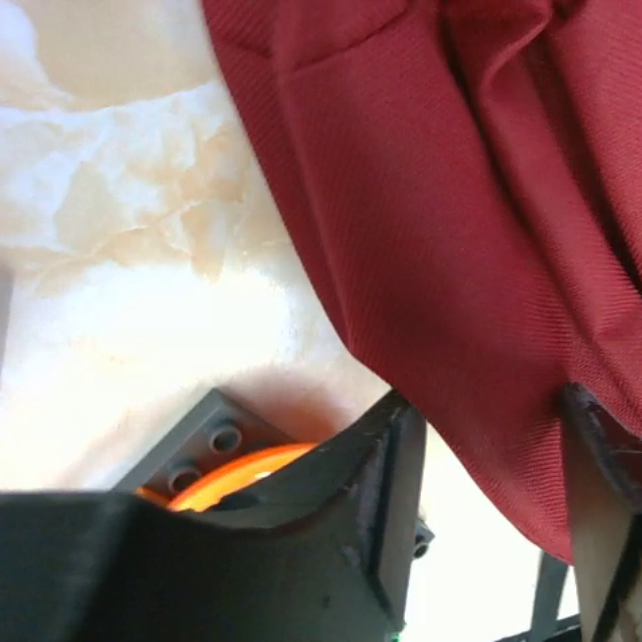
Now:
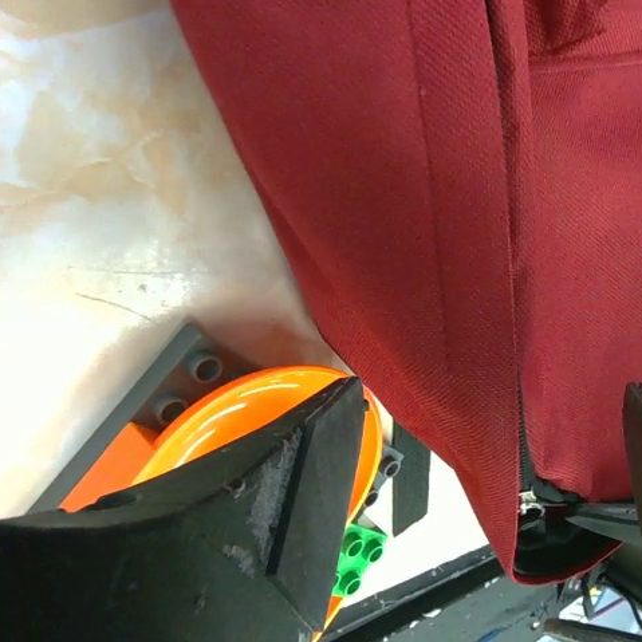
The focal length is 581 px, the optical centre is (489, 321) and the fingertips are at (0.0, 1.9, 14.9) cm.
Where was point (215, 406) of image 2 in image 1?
[235, 474]
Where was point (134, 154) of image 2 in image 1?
[172, 222]
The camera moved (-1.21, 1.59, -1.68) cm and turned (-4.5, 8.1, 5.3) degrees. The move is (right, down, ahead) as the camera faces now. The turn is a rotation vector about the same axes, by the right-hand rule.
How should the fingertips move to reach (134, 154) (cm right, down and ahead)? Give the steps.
Match in image 1: (172, 222)
Lens distortion: small
With the camera's turn undone = (172, 222) rotated by (4.5, -8.1, -5.3) degrees = (38, 200)
Disparity in x = 38 - 134 = -96 px
Pixels from centre = 38 - 489 = -451 px
Depth = (focal length * move right - pixels from centre * move ahead) / disparity = (581 * (-1.21) - (-451) * (-1.68)) / (-96) = (-703.01 - 757.68) / (-96) = -1460.69 / (-96) = 15.2 cm
Right of the camera = (x - centre x) * depth / focal length = (134 - 489) * 15.2 / 581 = -9.3 cm
Down from the camera = (y - centre y) * depth / focal length = (154 - 321) * 15.2 / 581 = -4.4 cm
Offset = (right, down, depth) - fingertips = (-9.3, -4.4, 15.2) - (0.0, 1.9, 14.9) = (-9.3, -6.3, 0.3) cm
Between the fingers? no
